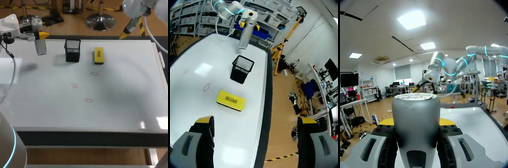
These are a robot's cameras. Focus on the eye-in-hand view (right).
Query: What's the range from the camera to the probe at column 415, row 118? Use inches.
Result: 2.3 in
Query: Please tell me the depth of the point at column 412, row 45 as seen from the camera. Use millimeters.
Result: 2908 mm
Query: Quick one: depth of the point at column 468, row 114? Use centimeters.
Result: 48.1 cm
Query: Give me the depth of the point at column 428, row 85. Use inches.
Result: 197.9 in
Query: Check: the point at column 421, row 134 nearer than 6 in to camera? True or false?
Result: true
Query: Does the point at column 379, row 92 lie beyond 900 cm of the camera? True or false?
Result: false
